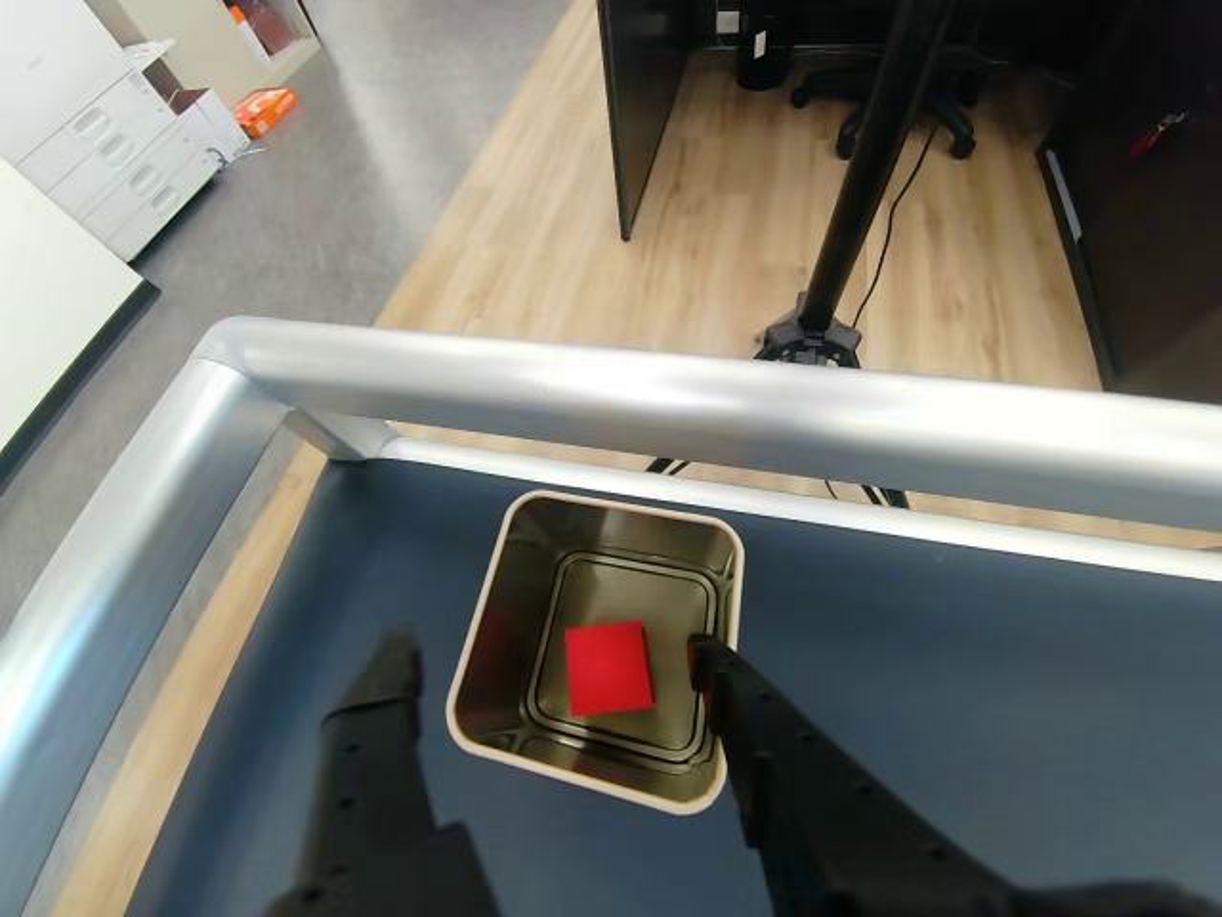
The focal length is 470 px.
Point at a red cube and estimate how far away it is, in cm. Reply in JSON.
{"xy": [608, 669], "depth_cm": 17.4}
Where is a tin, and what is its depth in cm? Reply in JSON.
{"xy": [501, 574], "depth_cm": 14.9}
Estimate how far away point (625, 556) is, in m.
0.20
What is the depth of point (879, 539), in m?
0.19
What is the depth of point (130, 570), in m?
0.14
